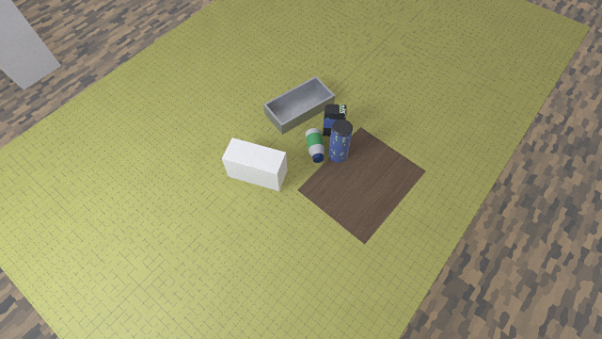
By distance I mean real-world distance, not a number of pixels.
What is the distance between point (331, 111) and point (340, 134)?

9.8 cm.

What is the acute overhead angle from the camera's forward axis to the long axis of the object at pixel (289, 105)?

55°.

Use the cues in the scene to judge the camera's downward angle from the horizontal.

60°.

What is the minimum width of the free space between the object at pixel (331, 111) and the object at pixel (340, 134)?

3.6 cm.

